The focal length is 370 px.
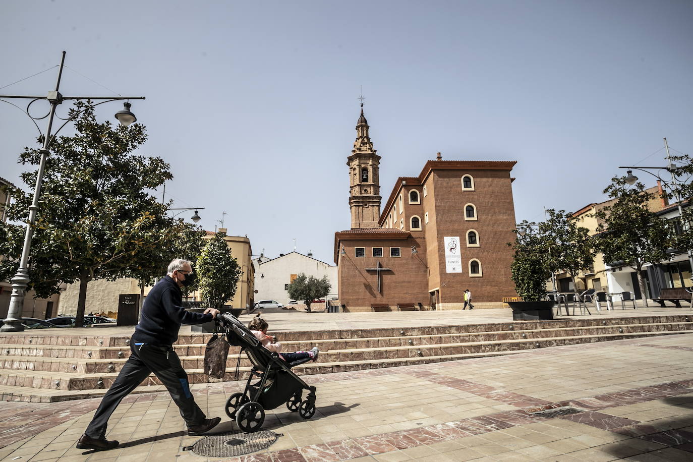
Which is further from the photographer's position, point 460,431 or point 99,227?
point 99,227

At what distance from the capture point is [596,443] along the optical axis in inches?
131

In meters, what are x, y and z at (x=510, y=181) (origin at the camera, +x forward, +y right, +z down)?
(33.00, 14.65, -4.45)

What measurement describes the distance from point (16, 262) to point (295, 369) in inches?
542

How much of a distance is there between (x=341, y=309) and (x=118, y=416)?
94.6 feet

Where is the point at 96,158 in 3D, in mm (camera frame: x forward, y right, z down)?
(15367, -10419, -3038)

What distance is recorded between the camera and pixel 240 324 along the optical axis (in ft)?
13.2

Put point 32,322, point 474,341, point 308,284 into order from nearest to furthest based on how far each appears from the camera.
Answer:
1. point 474,341
2. point 32,322
3. point 308,284

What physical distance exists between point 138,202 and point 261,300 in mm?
44897

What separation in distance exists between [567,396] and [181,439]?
4816mm

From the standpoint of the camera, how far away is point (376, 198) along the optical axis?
167ft

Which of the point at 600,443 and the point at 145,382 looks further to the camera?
the point at 145,382

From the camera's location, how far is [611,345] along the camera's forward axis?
31.3 feet

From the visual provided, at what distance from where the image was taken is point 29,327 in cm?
1784

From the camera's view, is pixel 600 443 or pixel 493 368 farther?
pixel 493 368

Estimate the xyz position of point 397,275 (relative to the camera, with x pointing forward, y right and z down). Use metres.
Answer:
(33.91, 4.66, 4.11)

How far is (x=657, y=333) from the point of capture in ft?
37.2

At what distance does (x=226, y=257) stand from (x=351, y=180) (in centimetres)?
4051

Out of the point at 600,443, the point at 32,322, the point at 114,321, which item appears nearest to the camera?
the point at 600,443

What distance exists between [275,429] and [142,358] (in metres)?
1.59

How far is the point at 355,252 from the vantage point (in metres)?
34.1

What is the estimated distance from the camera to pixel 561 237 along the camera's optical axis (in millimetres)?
23109

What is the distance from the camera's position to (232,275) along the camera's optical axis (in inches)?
512
